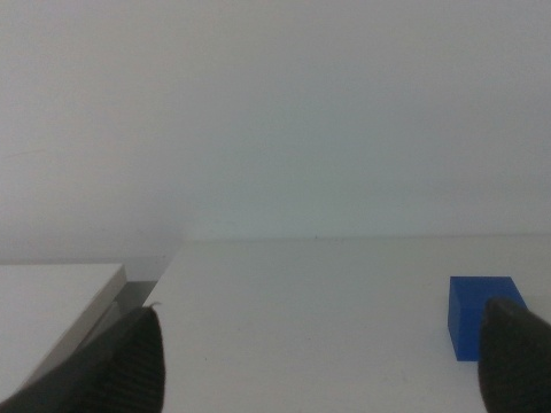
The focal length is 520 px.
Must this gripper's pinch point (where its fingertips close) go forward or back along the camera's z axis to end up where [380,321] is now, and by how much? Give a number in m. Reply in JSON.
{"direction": "forward", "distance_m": 0.353}

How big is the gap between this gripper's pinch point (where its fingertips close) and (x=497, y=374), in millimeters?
38

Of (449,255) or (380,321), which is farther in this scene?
(449,255)

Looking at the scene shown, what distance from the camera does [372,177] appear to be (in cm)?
61.1

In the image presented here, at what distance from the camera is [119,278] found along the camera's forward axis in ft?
2.004

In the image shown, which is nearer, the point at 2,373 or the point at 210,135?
the point at 2,373

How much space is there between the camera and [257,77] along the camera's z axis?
1.911 feet

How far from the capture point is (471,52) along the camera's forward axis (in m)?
0.549

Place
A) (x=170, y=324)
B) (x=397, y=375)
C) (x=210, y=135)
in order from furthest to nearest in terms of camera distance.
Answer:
(x=210, y=135) > (x=170, y=324) > (x=397, y=375)

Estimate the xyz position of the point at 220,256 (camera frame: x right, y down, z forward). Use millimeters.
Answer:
(-65, 60, 624)

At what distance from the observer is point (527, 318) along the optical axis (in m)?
0.100

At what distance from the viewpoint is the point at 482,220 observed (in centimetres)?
61.7

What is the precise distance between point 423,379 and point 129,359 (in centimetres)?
34.4

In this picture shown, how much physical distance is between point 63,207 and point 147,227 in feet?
0.348

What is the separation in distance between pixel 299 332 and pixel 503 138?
324 millimetres

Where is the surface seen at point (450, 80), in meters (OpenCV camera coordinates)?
(0.192, -0.138, 0.562)

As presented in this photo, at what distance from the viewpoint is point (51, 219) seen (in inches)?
26.64

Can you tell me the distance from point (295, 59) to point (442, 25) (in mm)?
159

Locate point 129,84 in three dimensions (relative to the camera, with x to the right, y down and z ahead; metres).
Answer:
(-0.165, -0.139, 0.601)

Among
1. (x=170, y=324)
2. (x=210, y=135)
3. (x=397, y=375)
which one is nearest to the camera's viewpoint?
(x=397, y=375)

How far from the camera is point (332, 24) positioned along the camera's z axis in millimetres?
553

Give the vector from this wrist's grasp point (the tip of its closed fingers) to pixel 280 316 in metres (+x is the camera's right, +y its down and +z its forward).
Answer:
(-0.005, 0.073, 0.374)

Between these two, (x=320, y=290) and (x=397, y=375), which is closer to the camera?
(x=397, y=375)

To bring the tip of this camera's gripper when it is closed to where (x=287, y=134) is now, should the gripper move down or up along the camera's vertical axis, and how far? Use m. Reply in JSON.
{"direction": "up", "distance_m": 0.114}

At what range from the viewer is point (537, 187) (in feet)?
1.954

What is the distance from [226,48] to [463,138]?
283 mm

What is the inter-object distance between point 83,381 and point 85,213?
619mm
